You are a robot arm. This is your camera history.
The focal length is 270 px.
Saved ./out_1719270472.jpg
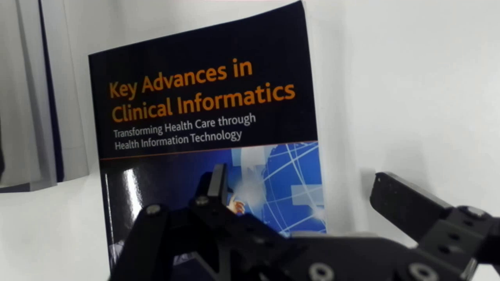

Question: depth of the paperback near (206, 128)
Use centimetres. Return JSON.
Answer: {"value_cm": 16}

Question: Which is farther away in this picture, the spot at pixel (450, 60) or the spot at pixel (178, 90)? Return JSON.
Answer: {"value": "spot at pixel (178, 90)"}

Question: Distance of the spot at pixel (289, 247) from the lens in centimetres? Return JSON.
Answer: {"value_cm": 8}

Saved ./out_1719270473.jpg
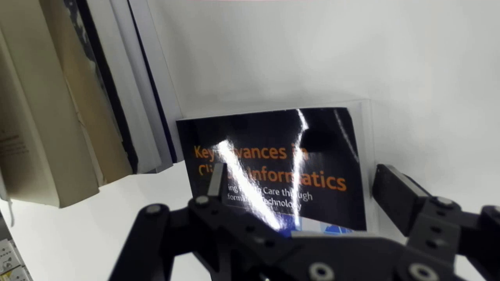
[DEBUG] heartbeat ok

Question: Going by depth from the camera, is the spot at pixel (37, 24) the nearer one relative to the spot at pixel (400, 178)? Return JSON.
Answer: {"value": false}

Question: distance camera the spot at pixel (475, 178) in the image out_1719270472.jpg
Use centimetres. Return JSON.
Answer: {"value_cm": 14}

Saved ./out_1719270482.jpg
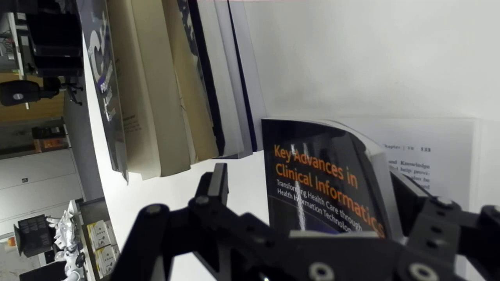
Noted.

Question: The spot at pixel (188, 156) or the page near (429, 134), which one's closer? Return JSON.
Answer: {"value": "page near (429, 134)"}

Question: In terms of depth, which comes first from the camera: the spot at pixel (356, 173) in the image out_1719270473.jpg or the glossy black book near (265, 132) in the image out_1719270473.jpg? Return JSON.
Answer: {"value": "spot at pixel (356, 173) in the image out_1719270473.jpg"}

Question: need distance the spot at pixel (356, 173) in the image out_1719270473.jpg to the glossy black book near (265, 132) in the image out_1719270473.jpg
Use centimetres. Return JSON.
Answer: {"value_cm": 6}

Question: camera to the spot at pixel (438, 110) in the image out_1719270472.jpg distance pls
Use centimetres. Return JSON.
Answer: {"value_cm": 14}

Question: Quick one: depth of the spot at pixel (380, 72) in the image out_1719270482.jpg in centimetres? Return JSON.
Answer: {"value_cm": 17}

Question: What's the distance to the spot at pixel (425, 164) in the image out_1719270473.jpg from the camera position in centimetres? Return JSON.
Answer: {"value_cm": 15}

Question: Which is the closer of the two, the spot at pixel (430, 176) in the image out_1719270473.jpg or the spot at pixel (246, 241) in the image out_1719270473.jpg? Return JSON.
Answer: {"value": "spot at pixel (246, 241) in the image out_1719270473.jpg"}

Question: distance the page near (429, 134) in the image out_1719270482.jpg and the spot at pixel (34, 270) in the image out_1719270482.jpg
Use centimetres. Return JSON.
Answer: {"value_cm": 299}

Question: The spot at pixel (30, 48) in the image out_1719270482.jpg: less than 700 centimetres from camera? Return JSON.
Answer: {"value": true}

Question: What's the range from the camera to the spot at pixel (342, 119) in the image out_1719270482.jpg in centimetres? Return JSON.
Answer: {"value_cm": 20}

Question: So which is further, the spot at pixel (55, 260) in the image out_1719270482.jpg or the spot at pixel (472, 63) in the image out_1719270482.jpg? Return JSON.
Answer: {"value": "spot at pixel (55, 260) in the image out_1719270482.jpg"}

